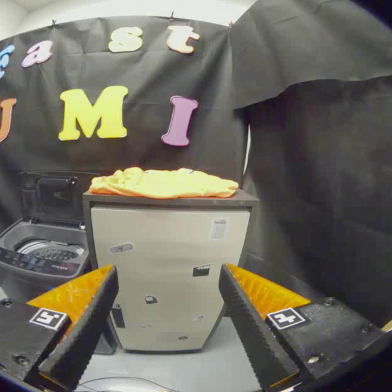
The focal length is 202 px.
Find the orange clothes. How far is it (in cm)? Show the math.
Pixel: (163, 182)
Opposite edges: (91, 182), (238, 184)
Size in pixels = √((238 − 91)² + (184 − 182)²) = 147 px
Actual size ≈ 36.4 cm
Distance from the camera = focal length × actual size / size in pixels = 202 × 36.4 / 147 = 50.0 cm
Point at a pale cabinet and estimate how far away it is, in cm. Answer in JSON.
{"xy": [169, 275], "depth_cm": 44.4}
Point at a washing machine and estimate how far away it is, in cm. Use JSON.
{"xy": [40, 258], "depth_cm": 45.3}
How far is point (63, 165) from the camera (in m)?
0.948
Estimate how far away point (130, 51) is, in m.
0.839
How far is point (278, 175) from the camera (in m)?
0.753
